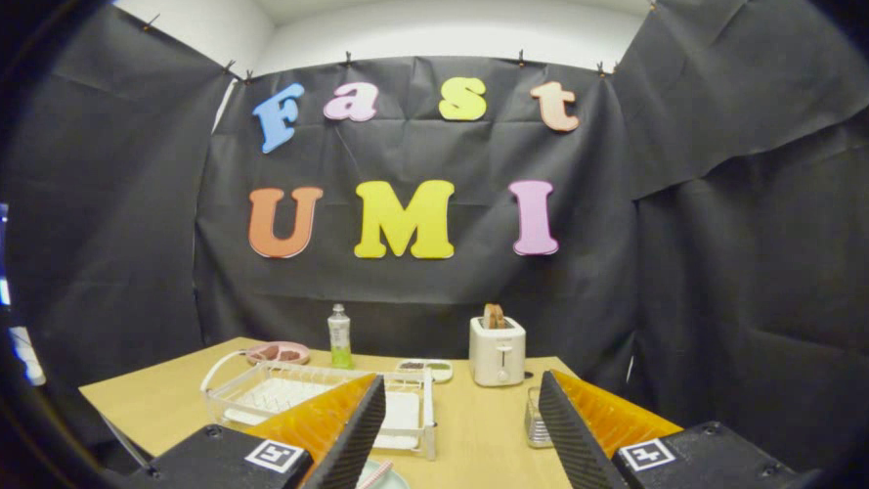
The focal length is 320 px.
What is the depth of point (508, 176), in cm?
117.1
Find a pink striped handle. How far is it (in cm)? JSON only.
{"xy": [372, 477], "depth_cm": 29.8}
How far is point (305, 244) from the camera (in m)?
1.059
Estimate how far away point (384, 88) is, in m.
1.152
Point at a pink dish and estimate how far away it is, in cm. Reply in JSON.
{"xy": [278, 352], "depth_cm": 82.0}
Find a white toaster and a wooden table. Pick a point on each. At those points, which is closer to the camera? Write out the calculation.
White toaster: pixel (498, 350), depth ≈ 73.6 cm
Wooden table: pixel (477, 481), depth ≈ 33.0 cm
Depths: 33.0 < 73.6
Closer: wooden table
